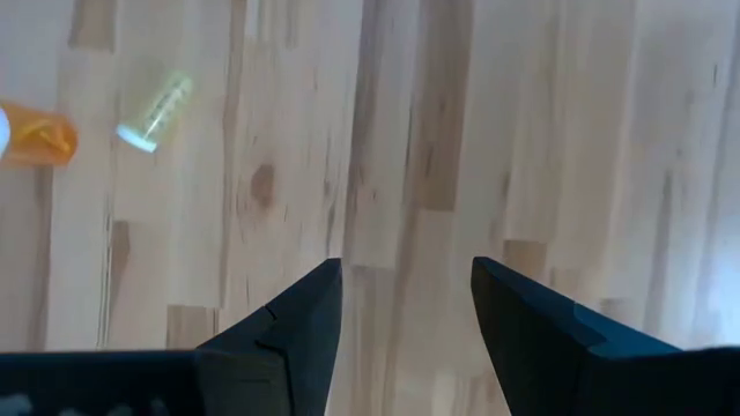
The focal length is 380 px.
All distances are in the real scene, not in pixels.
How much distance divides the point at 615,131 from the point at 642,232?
0.090 meters

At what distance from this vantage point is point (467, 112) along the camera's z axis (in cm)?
29.7

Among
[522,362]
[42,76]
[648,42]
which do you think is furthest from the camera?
[648,42]

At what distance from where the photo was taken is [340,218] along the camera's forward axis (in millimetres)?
296

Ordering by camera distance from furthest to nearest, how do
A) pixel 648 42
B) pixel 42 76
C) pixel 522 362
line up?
1. pixel 648 42
2. pixel 42 76
3. pixel 522 362

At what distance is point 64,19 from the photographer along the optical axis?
0.881 ft

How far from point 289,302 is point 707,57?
402mm

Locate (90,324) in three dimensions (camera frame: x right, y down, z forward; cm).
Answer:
(-22.2, 9.0, 28.6)

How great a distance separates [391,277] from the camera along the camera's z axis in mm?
303

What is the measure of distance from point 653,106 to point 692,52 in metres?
0.054

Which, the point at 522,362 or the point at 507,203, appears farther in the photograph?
the point at 507,203

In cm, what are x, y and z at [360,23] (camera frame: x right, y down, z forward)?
(-1.3, -14.2, 28.6)

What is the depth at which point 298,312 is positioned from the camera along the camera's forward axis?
71mm

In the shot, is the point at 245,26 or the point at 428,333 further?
the point at 428,333

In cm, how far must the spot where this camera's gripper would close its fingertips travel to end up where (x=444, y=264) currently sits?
20.3

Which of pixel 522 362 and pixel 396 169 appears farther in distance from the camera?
pixel 396 169

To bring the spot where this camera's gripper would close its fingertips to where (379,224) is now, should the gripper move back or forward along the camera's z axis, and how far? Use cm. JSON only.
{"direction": "forward", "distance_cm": 19.0}

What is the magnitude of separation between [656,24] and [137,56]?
41.0 cm

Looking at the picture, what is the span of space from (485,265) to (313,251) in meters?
0.212

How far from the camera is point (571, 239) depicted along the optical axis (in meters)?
0.313

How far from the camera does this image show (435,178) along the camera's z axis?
30.0 cm

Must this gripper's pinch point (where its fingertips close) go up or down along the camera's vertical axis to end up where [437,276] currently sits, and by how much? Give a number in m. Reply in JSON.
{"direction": "down", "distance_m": 0.037}

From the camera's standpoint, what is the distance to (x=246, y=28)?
279 millimetres

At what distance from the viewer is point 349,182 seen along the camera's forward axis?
29.4 cm

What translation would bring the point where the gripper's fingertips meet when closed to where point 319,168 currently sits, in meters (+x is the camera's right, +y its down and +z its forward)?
(-0.055, -0.050, 0.182)

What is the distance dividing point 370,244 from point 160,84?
200mm

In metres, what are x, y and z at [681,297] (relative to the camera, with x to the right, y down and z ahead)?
(0.268, 0.078, 0.325)
